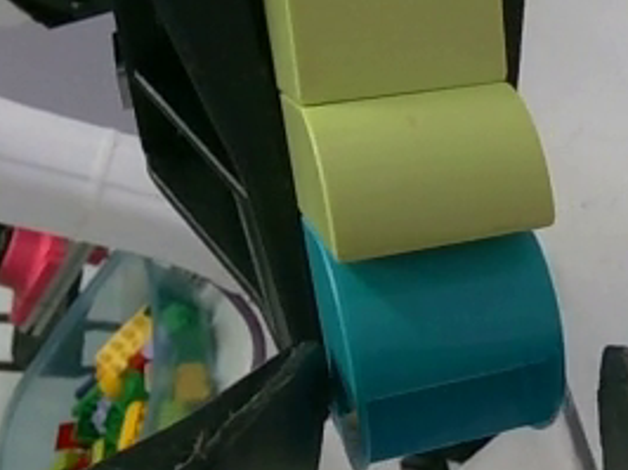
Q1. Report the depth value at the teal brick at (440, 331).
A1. 5.1 in

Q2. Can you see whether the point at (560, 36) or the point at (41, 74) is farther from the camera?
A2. the point at (41, 74)

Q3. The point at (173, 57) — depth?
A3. 7.5 in

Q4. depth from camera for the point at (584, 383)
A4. 19.1 in

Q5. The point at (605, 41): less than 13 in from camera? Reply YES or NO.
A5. NO

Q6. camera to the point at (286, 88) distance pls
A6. 5.6 in

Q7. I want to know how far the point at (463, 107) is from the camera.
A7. 5.2 in

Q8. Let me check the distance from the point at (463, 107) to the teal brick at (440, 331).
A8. 1.3 in

